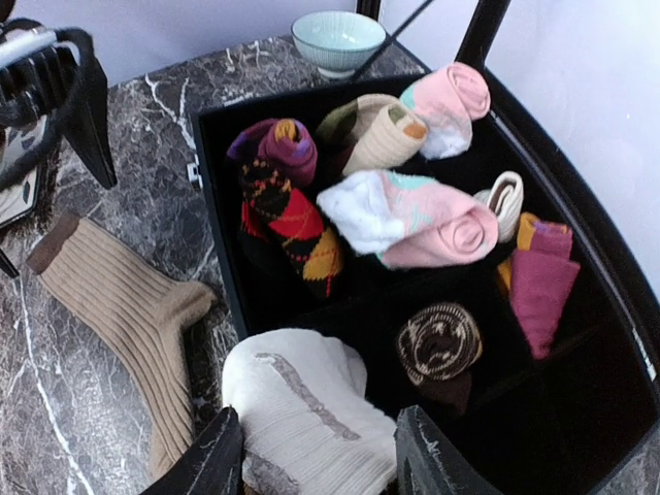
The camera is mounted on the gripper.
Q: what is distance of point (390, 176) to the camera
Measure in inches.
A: 8.4 in
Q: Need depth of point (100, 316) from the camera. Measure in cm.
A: 23.9 cm
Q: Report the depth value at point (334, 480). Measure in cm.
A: 8.0 cm
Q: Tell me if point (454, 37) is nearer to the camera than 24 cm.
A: Nope
